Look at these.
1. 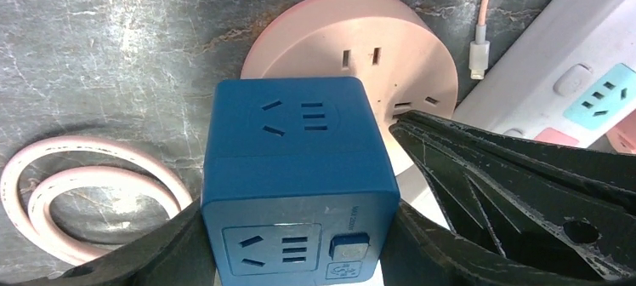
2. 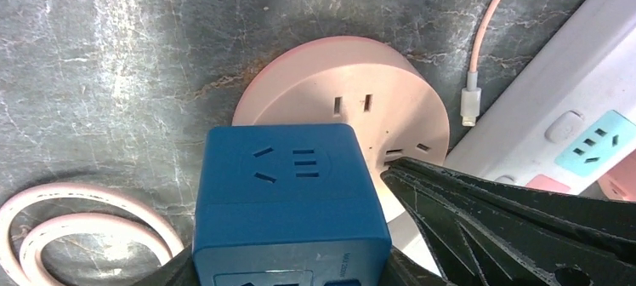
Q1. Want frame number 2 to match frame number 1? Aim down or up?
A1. down

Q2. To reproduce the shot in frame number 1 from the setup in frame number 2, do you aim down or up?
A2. down

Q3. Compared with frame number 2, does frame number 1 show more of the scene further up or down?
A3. down

